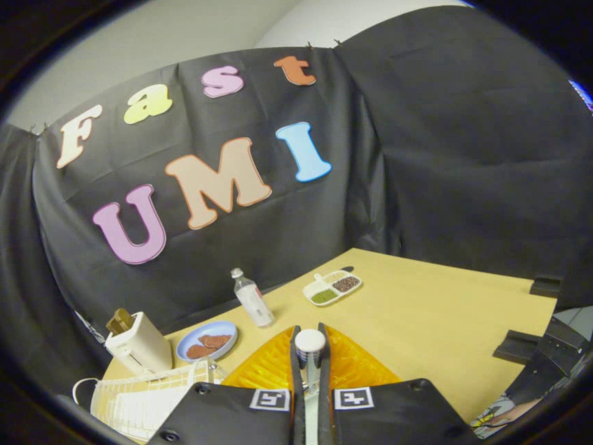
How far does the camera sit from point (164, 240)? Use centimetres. 78.6 centimetres
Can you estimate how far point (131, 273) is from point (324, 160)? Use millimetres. 1031 millimetres
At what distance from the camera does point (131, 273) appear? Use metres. 0.733 metres
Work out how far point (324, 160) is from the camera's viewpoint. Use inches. 39.7 inches
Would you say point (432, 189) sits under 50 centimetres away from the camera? no
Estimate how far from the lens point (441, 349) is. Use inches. 10.2 inches
